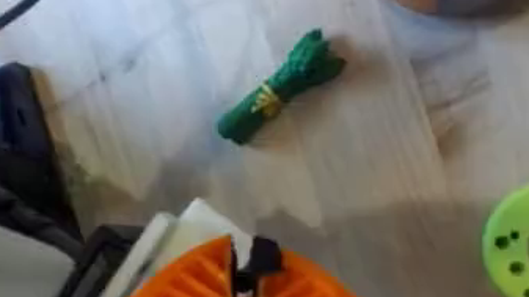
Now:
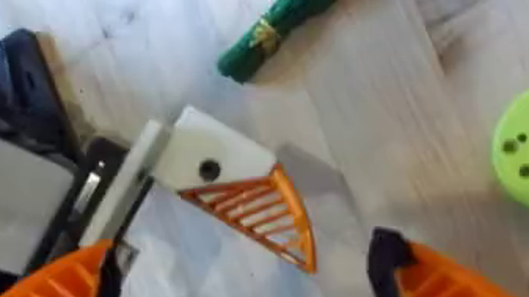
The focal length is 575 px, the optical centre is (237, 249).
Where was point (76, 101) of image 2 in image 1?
[66, 141]
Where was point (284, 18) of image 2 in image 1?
[287, 85]
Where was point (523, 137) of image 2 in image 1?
[515, 235]
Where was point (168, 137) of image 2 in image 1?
[174, 228]
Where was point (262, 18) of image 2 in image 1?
[265, 83]
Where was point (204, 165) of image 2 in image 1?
hidden
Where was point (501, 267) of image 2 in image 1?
out of view
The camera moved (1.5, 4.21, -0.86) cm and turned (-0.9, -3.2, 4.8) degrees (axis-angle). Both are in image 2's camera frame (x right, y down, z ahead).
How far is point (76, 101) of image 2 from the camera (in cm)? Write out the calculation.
Match in image 1: (66, 141)
Lens distortion: small
Corrected for the turn = (66, 141) rotated by (0.9, 3.2, -4.8) degrees = (91, 147)
Disparity in y = 147 - 101 = 46 px
Pixels from centre = 147 - 249 = -102 px
Depth = (focal length * move down - pixels from centre * move ahead) / disparity = (575 * 4.21 - (-102) * (-0.86)) / 46 = (2420.75 - 87.72) / 46 = 2333.03 / 46 = 50.7 cm
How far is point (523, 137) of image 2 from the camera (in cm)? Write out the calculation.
Match in image 1: (515, 235)
Lens distortion: small
Corrected for the turn = (515, 235) rotated by (0.9, 3.2, -4.8) degrees = (553, 200)
Disparity in y = 200 - 137 = 63 px
Pixels from centre = 200 - 249 = -49 px
Depth = (focal length * move down - pixels from centre * move ahead) / disparity = (575 * 4.21 - (-49) * (-0.86)) / 63 = (2420.75 - 42.14) / 63 = 2378.61 / 63 = 37.8 cm
